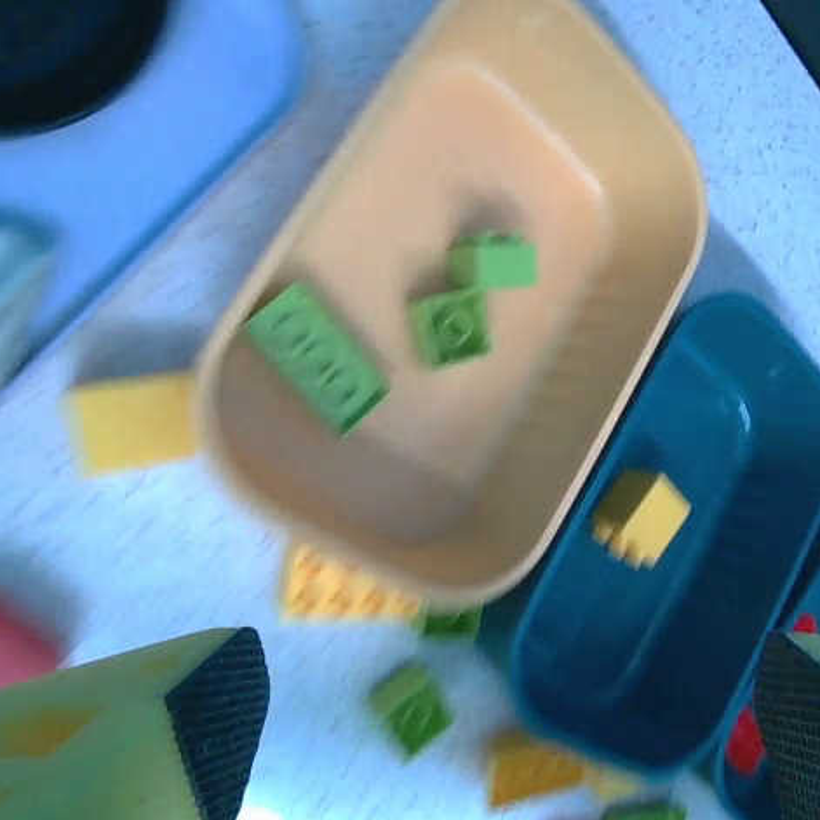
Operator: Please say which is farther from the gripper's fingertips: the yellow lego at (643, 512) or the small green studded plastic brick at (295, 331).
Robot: the yellow lego
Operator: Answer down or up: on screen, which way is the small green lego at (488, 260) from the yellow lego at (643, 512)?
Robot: up
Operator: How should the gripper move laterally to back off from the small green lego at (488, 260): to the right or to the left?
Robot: right
